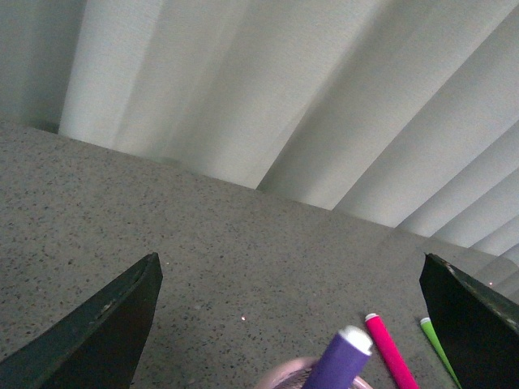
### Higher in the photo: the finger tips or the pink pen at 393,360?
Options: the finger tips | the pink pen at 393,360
the finger tips

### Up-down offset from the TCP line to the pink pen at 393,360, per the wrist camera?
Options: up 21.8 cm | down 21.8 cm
down 21.8 cm

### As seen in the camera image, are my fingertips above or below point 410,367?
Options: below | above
above

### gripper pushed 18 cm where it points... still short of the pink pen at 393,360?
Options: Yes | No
No

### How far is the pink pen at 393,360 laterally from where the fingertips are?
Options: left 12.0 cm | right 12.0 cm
right 12.0 cm

